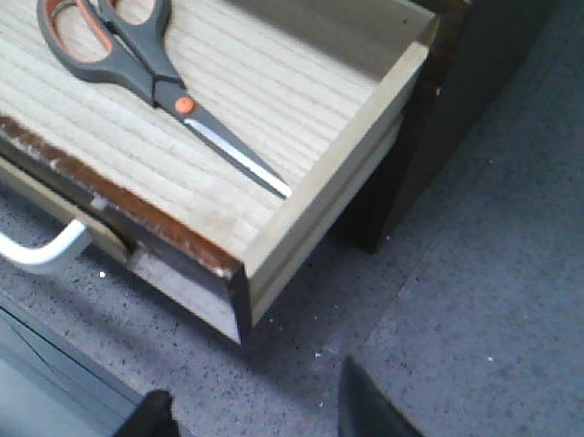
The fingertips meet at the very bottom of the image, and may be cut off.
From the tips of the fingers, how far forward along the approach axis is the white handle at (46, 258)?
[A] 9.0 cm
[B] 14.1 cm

B

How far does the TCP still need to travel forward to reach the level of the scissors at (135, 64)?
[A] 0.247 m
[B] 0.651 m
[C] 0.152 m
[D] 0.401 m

A

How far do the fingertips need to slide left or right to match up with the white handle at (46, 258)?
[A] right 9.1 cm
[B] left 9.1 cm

B

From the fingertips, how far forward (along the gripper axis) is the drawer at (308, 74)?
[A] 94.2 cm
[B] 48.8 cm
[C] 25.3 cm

C

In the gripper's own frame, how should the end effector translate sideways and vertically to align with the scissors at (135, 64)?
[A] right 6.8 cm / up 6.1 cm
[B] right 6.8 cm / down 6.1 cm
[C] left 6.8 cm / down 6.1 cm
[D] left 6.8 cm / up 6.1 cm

D

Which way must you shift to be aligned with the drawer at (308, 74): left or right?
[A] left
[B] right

B

